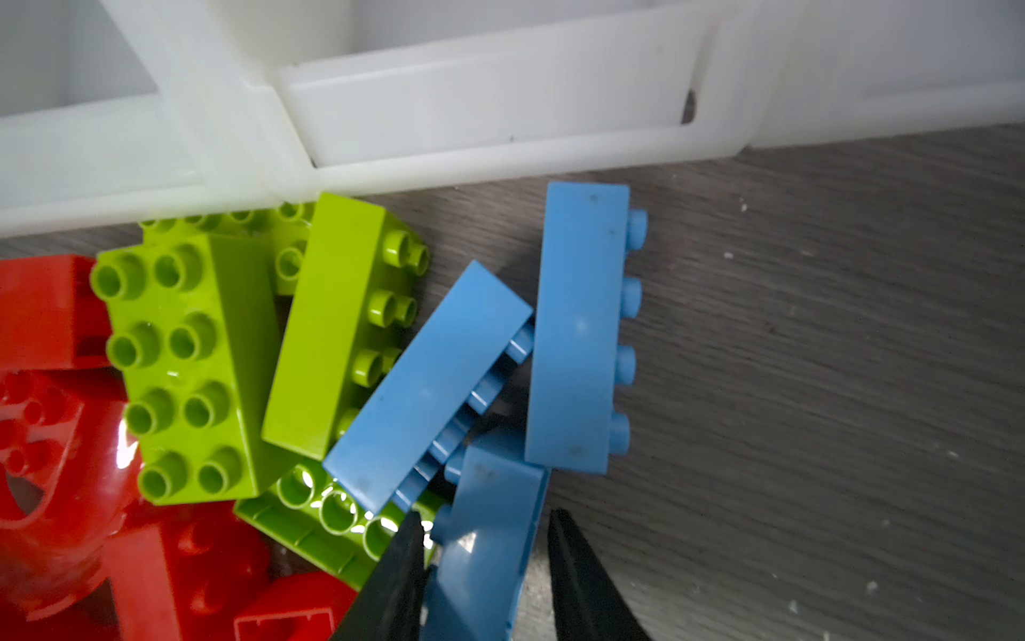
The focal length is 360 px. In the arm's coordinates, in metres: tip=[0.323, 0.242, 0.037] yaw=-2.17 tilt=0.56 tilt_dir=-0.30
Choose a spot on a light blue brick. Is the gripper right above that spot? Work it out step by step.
Light blue brick: at (486, 532)
Where the gripper would land: (486, 527)
Error right in the image ≈ 0.002 m
Error up in the image ≈ 0.004 m
Image right, in the arm's axes = (cos(yaw), sin(yaw)) = (cos(-2.17), sin(-2.17)) = (-0.564, -0.826)
Image up, in the arm's axes = (-sin(yaw), cos(yaw)) = (0.826, -0.564)
Move = error right × image right + error up × image up = 0.002 × (-0.564, -0.826) + 0.004 × (0.826, -0.564) = (0.002, -0.004) m
New position = tip + move = (0.323, 0.242) + (0.002, -0.004) = (0.325, 0.238) m
Length of the move = √(0.002² + (-0.004)²) = 0.004 m
Lined up (within 0.02 m)? 0.004 < 0.02, so yes
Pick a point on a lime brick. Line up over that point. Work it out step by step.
Lime brick: at (354, 305)
Where the gripper would land: (486, 527)
Error right in the image ≈ -0.031 m
Error up in the image ≈ 0.055 m
Image right, in the arm's axes = (cos(yaw), sin(yaw)) = (cos(-2.17), sin(-2.17)) = (-0.564, -0.826)
Image up, in the arm's axes = (-sin(yaw), cos(yaw)) = (0.826, -0.564)
Move = error right × image right + error up × image up = -0.031 × (-0.564, -0.826) + 0.055 × (0.826, -0.564) = (0.063, -0.005) m
New position = tip + move = (0.323, 0.242) + (0.063, -0.005) = (0.386, 0.237) m
Length of the move = √(0.063² + (-0.005)²) = 0.063 m
Lined up already (within 0.02 m)? 0.063 ≥ 0.02, so no
